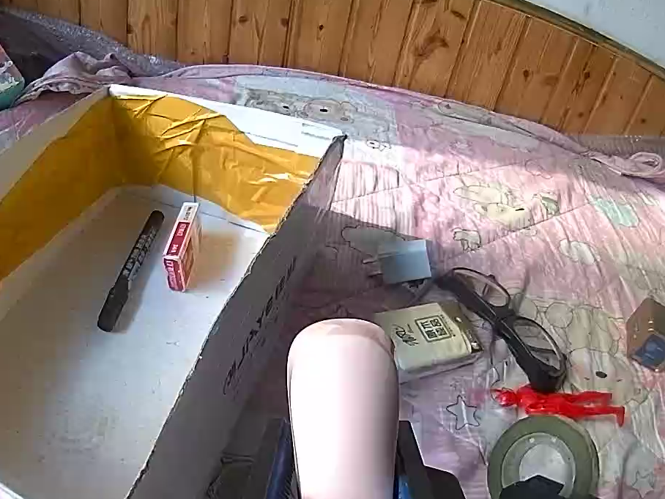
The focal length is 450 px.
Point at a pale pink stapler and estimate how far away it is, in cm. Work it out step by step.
Pixel: (341, 427)
Opposite edges: (291, 441), (397, 441)
Span in the image = 397 - 291 = 106 px
Actual span ≈ 2.3 cm
Depth = focal length × actual span / span in the image = 450 × 2.3 / 106 = 9.8 cm
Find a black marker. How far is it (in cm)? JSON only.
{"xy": [129, 270], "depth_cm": 33.6}
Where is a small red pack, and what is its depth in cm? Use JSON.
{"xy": [182, 248], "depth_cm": 33.2}
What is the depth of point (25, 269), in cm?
31.1
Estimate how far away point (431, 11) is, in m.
0.574
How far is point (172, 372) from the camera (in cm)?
30.0
